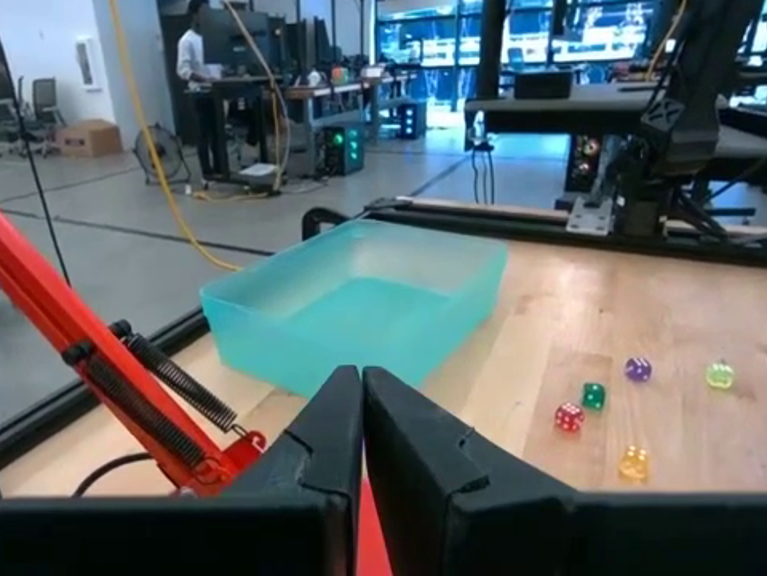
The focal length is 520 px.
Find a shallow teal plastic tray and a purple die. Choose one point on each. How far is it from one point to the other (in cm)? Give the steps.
Shallow teal plastic tray: pixel (369, 296), depth ≈ 56.5 cm
Purple die: pixel (636, 367), depth ≈ 40.0 cm
Offset in the image plane ≈ 19.8 cm
Depth offset = 56.5 − 40.0 = 16.5 cm
Distance = √(offset in the image plane² + depth offset²) = √(19.8² + 16.5²) = 25.8 cm
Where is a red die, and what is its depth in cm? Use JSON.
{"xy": [569, 416], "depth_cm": 35.1}
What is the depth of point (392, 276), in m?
0.591
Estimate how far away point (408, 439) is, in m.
0.073
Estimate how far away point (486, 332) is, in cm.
48.2
